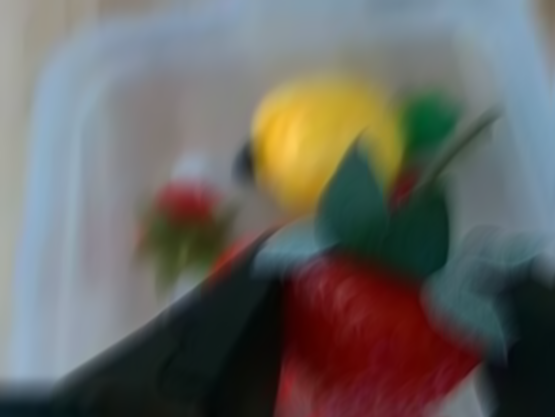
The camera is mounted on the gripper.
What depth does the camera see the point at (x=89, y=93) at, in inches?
about 11.8 inches
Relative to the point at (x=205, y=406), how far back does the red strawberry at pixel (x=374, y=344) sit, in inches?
about 1.3 inches
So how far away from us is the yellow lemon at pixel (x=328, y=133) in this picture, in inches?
about 8.3 inches
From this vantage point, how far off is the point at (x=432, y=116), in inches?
about 9.2 inches
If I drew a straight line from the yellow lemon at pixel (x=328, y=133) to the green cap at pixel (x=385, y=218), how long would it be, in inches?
about 4.7 inches
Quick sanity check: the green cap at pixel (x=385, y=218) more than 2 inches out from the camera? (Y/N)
Y
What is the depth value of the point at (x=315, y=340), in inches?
about 3.7 inches
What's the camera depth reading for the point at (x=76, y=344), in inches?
about 10.0 inches
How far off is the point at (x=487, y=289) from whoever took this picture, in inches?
about 3.5 inches
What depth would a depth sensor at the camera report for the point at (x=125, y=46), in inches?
about 12.0 inches
